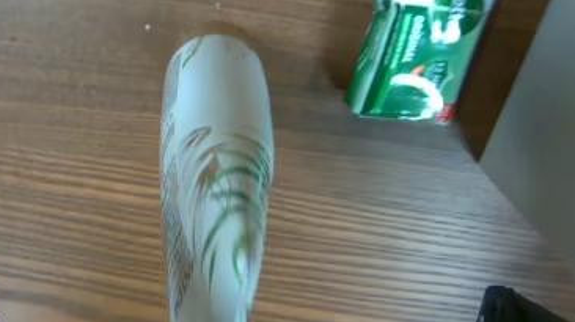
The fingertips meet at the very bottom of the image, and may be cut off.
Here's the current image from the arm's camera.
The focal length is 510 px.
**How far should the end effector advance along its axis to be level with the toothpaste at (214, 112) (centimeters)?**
6.6 centimeters

